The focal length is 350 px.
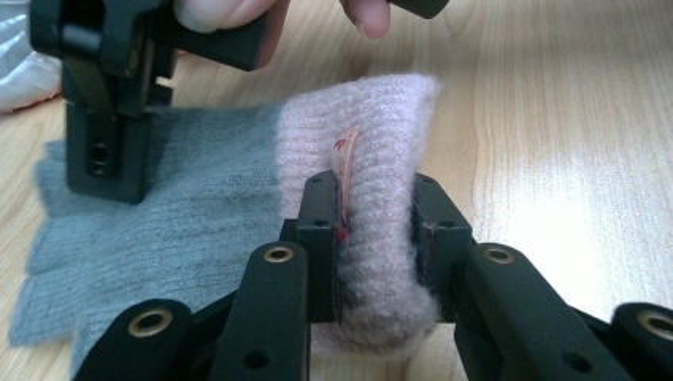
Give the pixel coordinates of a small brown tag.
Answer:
(346,159)

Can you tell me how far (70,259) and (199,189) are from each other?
0.058 meters

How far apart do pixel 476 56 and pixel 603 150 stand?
68 mm

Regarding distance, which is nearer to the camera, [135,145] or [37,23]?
[37,23]

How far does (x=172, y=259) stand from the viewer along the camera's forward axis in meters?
0.109

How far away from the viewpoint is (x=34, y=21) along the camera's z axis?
7.5 centimetres

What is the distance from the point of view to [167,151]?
140mm

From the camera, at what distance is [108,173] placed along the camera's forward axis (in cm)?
10.5

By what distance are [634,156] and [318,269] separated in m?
0.124

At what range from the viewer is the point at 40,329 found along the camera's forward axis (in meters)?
0.113

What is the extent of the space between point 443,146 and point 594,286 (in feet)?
0.226

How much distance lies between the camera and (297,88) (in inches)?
6.84

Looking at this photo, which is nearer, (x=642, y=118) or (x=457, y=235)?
(x=457, y=235)

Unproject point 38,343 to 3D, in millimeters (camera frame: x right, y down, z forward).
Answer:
(-102, 52, 117)

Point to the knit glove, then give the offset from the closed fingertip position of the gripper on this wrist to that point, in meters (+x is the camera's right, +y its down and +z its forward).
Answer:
(183, 215), offset (-0.062, 0.001, 0.004)

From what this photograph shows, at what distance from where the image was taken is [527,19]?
0.167 meters

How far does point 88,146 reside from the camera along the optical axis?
3.93 inches

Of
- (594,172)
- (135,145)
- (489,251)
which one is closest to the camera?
(489,251)

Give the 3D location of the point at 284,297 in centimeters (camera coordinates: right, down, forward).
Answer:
(-0.9, 1.8, 5.8)
